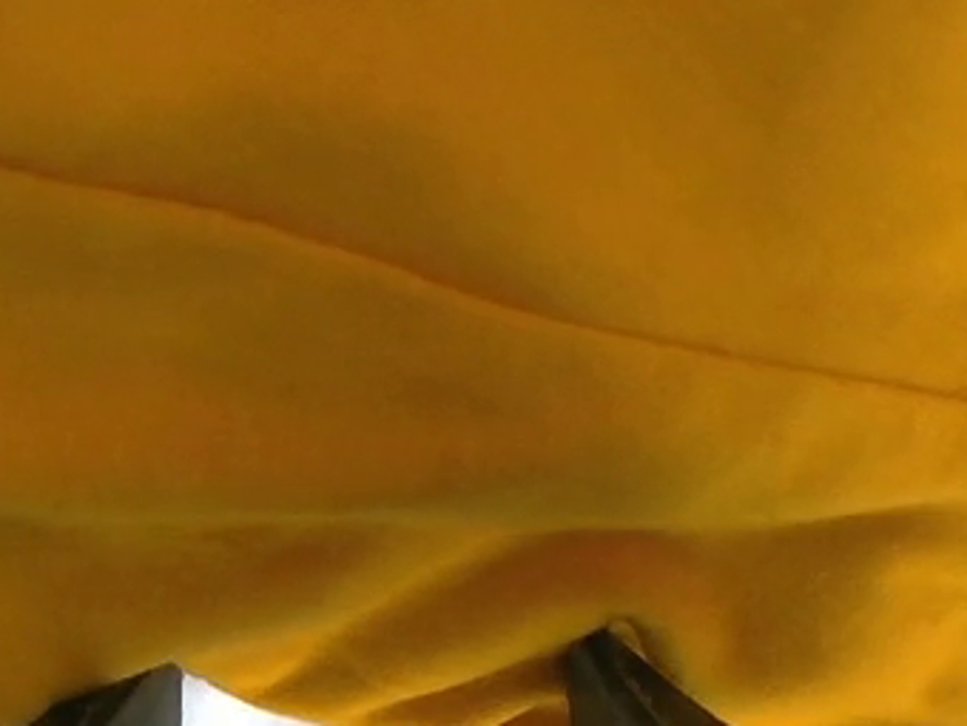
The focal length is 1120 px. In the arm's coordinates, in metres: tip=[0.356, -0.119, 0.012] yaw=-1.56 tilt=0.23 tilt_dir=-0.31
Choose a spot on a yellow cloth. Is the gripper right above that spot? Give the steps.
Yellow cloth: at (339, 271)
Going straight down, the gripper lands at: (370, 658)
Gap right in the image: about -0.002 m
Gap up in the image: about 0.058 m
Image right, in the arm's axes = (cos(yaw), sin(yaw)) = (cos(-1.56), sin(-1.56)) = (0.011, -1.000)
Image up, in the arm's axes = (-sin(yaw), cos(yaw)) = (1.000, 0.011)
Move = gap right * image right + gap up * image up = -0.002 * (0.011, -1.000) + 0.058 * (1.000, 0.011) = (0.058, 0.003) m
New position = tip + move = (0.356, -0.119) + (0.058, 0.003) = (0.414, -0.116) m
Distance to move = sqrt(0.058^2 + 0.003^2) = 0.058 m
Lined up (within 0.02 m)? 0.058 >= 0.02, so no
